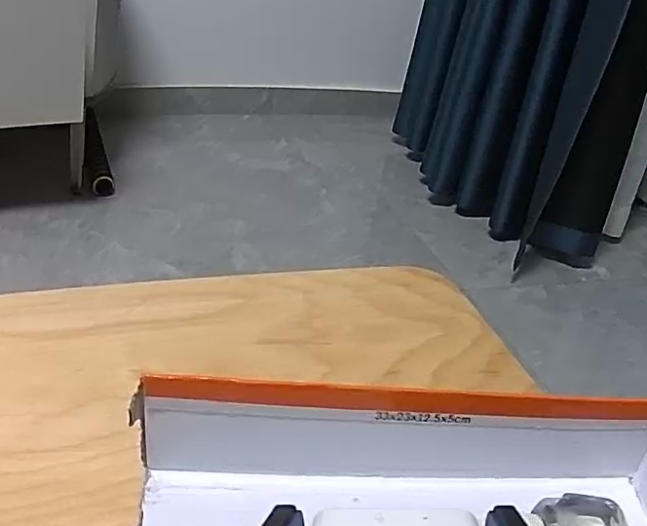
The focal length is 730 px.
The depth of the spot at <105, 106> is 1.56 m.
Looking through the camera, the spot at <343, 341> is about 0.37 m away.
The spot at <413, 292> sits 0.42 m from the camera.
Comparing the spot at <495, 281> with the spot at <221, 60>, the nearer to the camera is the spot at <495, 281>.
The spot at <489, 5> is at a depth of 1.25 m.
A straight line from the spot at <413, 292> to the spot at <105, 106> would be 1.32 m long.
